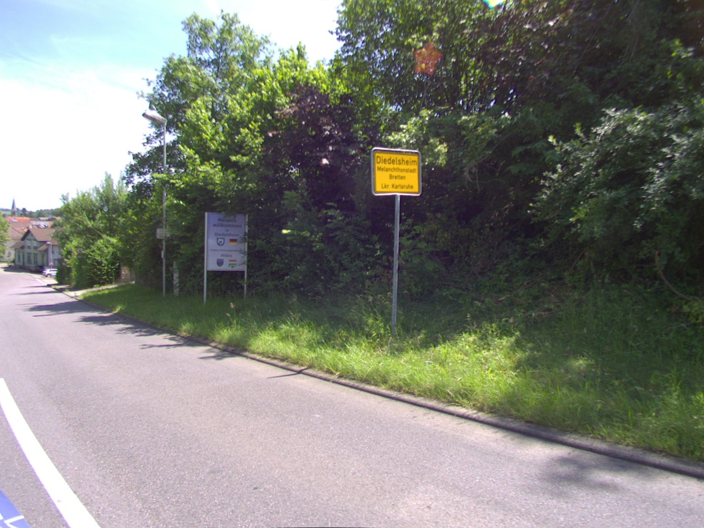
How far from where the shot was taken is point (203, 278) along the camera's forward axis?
12.9m

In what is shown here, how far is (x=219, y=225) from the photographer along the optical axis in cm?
1144

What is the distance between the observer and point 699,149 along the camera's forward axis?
524 cm

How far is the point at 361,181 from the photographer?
373 inches

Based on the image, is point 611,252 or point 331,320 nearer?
point 611,252

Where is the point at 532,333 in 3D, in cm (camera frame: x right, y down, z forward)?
(243, 91, 608)

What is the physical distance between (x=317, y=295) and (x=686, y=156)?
667 cm

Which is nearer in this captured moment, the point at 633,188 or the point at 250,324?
the point at 633,188

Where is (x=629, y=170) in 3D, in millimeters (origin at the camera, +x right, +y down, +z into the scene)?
(3858, -1263, 6358)

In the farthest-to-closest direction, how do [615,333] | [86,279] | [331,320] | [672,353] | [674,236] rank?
[86,279] → [331,320] → [674,236] → [615,333] → [672,353]

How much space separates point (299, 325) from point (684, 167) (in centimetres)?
616

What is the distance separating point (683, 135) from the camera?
5803 mm

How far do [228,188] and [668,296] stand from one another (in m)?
9.10

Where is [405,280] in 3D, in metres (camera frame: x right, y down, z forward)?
(1.03, 0.30, 8.60)

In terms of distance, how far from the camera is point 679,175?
5286mm

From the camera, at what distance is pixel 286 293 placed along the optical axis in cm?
1062

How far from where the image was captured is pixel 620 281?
6.59 meters

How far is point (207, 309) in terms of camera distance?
10903 mm

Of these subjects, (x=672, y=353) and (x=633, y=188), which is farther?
(x=633, y=188)

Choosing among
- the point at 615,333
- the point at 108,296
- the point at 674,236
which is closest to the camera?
the point at 615,333

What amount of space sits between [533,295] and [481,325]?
103 cm

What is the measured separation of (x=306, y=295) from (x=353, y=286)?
1510 millimetres

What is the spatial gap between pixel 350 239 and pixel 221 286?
4313 millimetres
